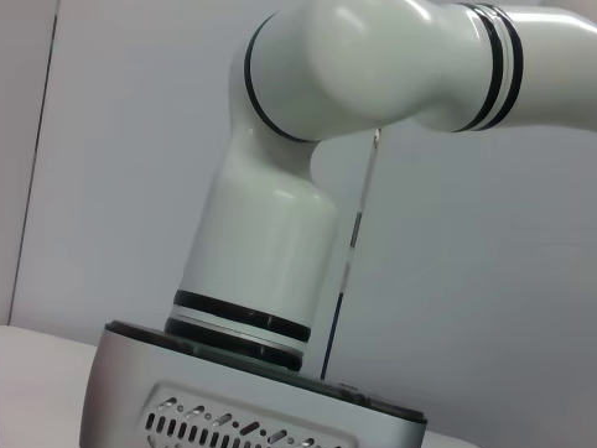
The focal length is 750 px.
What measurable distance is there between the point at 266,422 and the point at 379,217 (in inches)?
23.74

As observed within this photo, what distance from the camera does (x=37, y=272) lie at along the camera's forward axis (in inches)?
35.77

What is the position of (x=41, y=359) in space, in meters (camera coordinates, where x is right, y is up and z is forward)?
(-0.275, -0.145, 0.801)

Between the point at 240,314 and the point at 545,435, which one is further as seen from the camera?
the point at 545,435

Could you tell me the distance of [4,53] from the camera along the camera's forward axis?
789mm

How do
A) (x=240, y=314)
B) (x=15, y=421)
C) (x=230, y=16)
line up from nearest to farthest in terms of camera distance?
1. (x=240, y=314)
2. (x=15, y=421)
3. (x=230, y=16)

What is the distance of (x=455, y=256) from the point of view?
882 millimetres

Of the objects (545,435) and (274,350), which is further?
(545,435)

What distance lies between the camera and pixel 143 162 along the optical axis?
34.97 inches

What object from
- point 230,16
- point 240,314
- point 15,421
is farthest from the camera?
point 230,16

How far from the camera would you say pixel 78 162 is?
891 millimetres

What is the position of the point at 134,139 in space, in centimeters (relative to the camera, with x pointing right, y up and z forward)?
(-19.3, 10.0, 88.6)

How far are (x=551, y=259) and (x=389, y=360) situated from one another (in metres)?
0.219

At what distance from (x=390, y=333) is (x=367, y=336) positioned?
0.028m

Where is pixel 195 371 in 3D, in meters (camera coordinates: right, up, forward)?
(-0.041, -0.059, 0.298)

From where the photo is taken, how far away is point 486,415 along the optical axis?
90.0 centimetres

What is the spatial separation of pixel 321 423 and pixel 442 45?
0.173m

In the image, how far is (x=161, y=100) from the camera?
0.879 meters

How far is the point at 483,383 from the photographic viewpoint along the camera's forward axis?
2.938 feet

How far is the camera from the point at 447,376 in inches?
35.32

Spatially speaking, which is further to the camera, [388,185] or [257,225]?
[388,185]

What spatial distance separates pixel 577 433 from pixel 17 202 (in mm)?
709

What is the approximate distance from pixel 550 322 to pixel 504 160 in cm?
19.5
